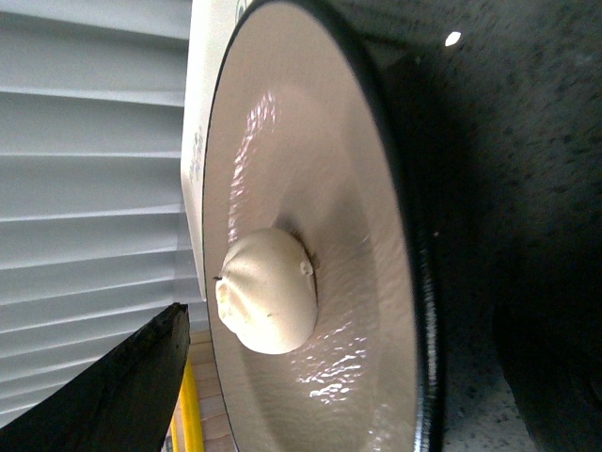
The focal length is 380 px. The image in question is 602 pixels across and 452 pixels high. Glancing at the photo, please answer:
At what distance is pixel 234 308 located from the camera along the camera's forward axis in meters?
0.158

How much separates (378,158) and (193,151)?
50.6 centimetres

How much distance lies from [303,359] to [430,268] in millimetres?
133

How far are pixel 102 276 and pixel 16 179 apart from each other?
33.0 cm

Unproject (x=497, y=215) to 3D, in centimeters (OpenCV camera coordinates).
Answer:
(5.8, -0.5, 11.1)

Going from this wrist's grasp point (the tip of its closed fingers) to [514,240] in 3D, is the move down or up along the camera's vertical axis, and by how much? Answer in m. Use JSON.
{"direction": "up", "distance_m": 0.020}

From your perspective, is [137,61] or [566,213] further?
[137,61]

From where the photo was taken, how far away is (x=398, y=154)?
0.074 meters

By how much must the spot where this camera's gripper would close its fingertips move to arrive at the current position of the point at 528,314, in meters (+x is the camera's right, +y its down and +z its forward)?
(0.056, 0.001, 0.004)

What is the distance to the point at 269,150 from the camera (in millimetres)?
193

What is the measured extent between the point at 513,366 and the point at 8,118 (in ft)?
2.319

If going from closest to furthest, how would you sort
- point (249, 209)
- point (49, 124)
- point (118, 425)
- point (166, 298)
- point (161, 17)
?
point (118, 425) < point (249, 209) < point (161, 17) < point (49, 124) < point (166, 298)

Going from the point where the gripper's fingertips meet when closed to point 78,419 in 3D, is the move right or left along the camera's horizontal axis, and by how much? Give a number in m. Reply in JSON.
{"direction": "left", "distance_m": 0.044}

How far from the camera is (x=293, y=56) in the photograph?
0.418ft

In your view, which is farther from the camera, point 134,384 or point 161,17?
point 161,17

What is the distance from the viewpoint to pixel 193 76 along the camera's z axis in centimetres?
49.7

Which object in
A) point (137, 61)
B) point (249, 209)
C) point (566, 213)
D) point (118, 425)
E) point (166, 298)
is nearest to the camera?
point (118, 425)

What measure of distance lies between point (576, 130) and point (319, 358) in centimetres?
12.9

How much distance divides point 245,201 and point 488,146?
0.484 ft

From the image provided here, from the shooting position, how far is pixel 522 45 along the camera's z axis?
0.327 ft

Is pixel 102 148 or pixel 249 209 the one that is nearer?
pixel 249 209

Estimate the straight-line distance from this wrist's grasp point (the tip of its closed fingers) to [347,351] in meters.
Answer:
0.054

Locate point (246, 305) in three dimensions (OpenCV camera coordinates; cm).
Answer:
(-2.2, 3.1, 15.4)

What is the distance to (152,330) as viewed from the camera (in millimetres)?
85

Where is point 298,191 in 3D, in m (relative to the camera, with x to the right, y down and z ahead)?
(-0.001, -0.018, 0.176)

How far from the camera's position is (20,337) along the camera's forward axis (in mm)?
994

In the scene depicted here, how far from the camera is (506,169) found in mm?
107
